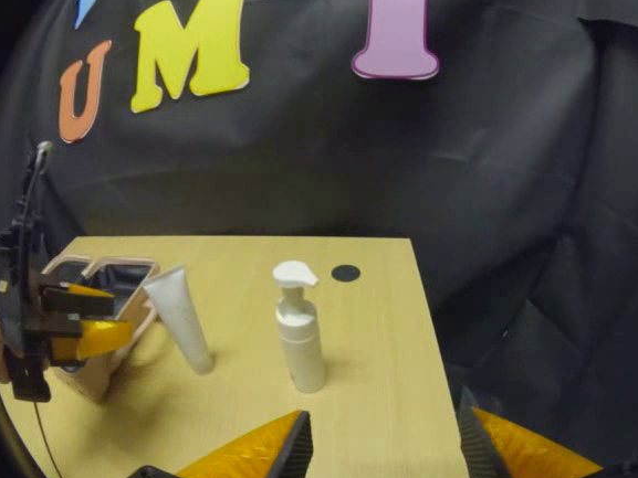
The camera is separated from the tube at x=180, y=317 by 41.5 centimetres.
The camera sees the pump bottle at x=297, y=328 at a depth of 37.6 centimetres.
The camera sees the spot at x=494, y=306 at a depth of 90.5 centimetres.
Of the spot at x=290, y=364 and the spot at x=334, y=106, the one nearer the lens is the spot at x=290, y=364.
In camera coordinates, the suitcase at x=114, y=280 has a depth of 66.2 centimetres.
The distance from the camera to the spot at x=168, y=319 is 41.1 centimetres.
Checking the spot at x=139, y=67 against the spot at x=412, y=35, the one with less depth is the spot at x=412, y=35.
